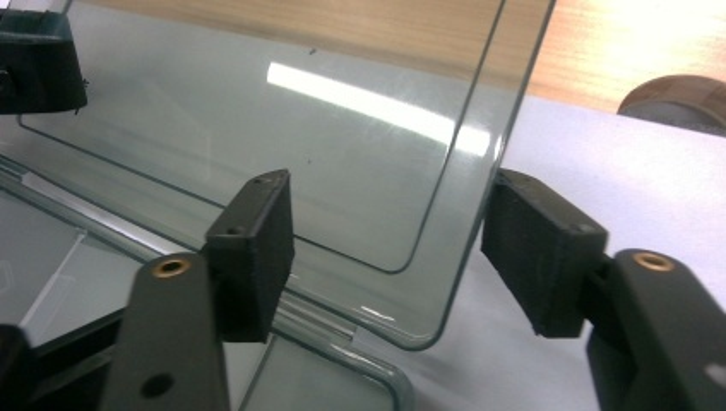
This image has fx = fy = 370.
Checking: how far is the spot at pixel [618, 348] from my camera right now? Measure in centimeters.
Roughly 6.2 centimeters.
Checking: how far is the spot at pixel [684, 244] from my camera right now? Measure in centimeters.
Roughly 10.9 centimeters.
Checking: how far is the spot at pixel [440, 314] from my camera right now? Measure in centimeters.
Roughly 11.7 centimeters.
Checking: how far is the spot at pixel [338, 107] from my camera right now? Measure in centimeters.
Roughly 15.3 centimeters.
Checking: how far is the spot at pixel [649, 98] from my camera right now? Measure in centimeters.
Roughly 14.9 centimeters.
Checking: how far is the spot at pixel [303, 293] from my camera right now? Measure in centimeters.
Roughly 12.7 centimeters.
